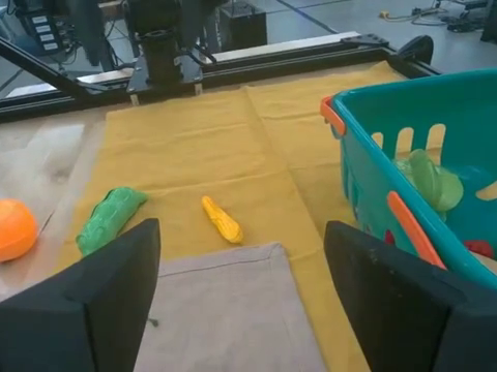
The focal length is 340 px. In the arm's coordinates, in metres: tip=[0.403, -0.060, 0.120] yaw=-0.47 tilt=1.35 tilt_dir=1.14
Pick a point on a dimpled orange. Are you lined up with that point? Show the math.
Dimpled orange: pixel (2, 227)
Spot straight below the gripper: below the picture
Offset right in the picture ≈ -0.205 m
Offset up in the picture ≈ 0.135 m
Picture right, in the arm's axes = (cos(yaw), sin(yaw)) = (cos(-0.47), sin(-0.47)) = (0.892, -0.453)
Picture up, in the arm's axes = (-sin(yaw), cos(yaw)) = (0.453, 0.892)
Move = offset right * picture right + offset up * picture up = -0.205 * (0.892, -0.453) + 0.135 * (0.453, 0.892) = (-0.122, 0.213) m
New position = tip + move = (0.403, -0.060) + (-0.122, 0.213) = (0.281, 0.153) m
Length of the move = sqrt((-0.122)^2 + 0.213^2) = 0.245 m
Lined up (within 0.02 m)? 0.245 >= 0.02, so no
